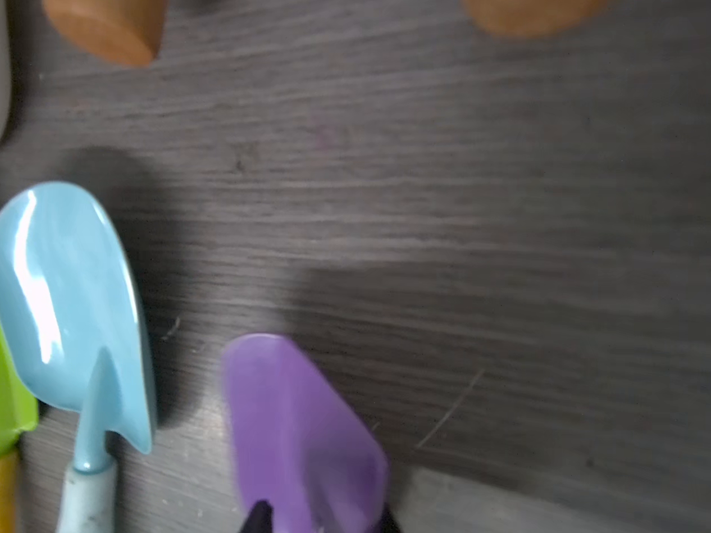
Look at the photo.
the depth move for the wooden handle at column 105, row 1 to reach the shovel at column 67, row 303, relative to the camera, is farther
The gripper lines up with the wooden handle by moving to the left.
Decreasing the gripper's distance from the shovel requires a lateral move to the left.
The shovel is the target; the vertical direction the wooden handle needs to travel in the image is down.
